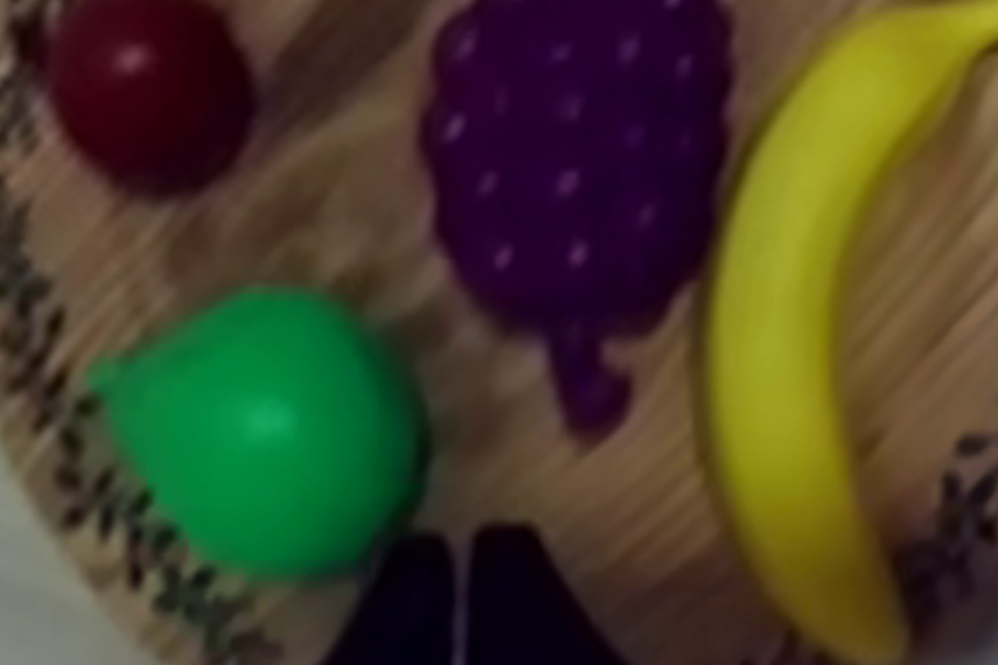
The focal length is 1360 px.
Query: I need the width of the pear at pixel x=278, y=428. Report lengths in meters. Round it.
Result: Around 0.07 meters
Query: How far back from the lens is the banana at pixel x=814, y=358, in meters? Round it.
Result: Around 0.29 meters
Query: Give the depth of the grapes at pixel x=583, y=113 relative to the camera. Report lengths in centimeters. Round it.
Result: Around 28 centimeters
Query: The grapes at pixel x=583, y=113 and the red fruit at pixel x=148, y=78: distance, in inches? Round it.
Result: Around 4 inches
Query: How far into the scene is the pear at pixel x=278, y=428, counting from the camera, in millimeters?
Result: Around 296 millimeters
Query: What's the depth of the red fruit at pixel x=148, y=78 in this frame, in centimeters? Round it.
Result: Around 32 centimeters
